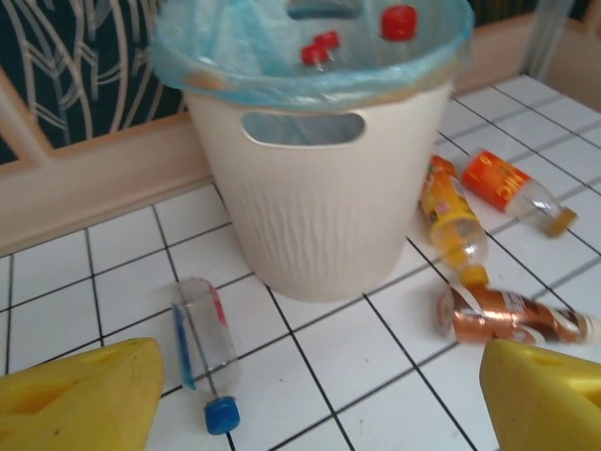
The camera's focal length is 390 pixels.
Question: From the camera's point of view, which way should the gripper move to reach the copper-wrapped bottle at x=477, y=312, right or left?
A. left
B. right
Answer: B. right

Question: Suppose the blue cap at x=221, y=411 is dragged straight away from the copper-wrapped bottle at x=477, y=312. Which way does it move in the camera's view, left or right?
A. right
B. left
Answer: B. left

